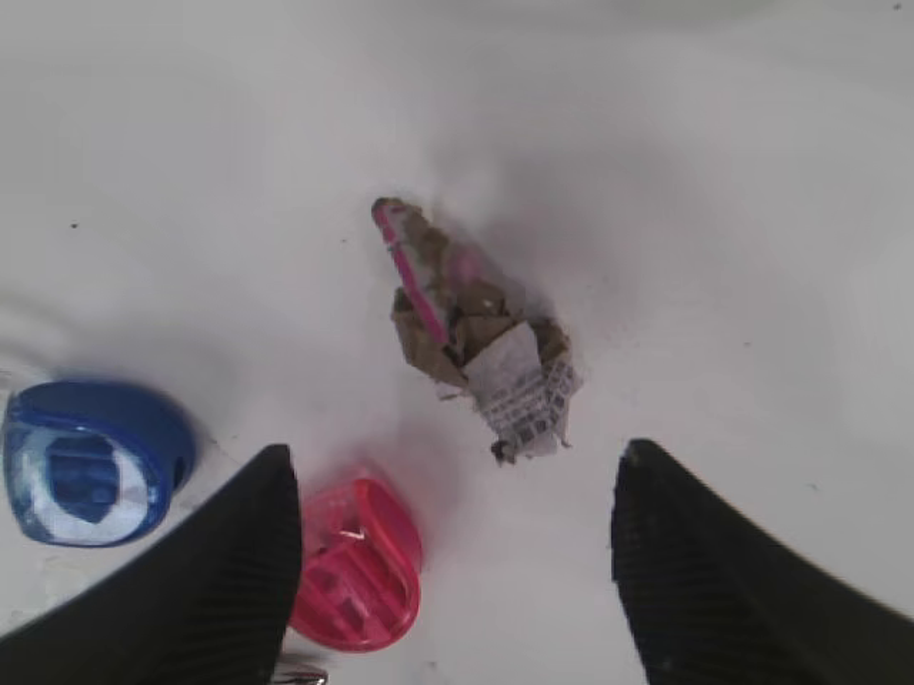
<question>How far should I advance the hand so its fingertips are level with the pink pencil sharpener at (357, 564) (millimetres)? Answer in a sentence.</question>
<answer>The remaining forward travel before the fingers are even with the pink pencil sharpener at (357, 564) is 33 mm.</answer>
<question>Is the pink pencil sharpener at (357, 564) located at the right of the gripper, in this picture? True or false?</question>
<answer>False</answer>
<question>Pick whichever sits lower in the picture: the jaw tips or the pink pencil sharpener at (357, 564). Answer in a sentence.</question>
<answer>In the picture, the pink pencil sharpener at (357, 564) appears lower than the jaw tips.</answer>
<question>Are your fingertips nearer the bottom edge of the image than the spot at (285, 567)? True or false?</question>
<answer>False.</answer>
